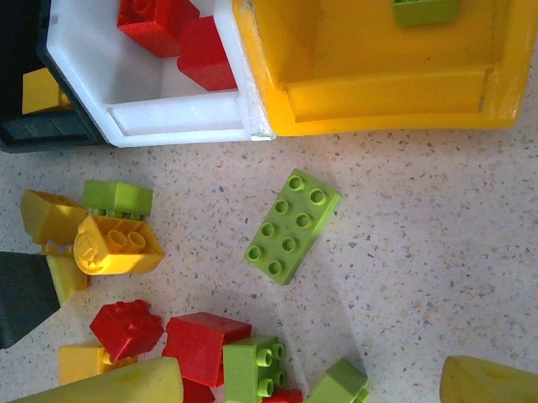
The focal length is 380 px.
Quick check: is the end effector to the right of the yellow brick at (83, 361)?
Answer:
Yes
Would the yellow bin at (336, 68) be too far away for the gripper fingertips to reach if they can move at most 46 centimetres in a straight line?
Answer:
No
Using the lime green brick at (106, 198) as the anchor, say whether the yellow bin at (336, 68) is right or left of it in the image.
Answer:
Right
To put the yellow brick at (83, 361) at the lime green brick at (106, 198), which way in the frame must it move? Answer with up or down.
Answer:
Up
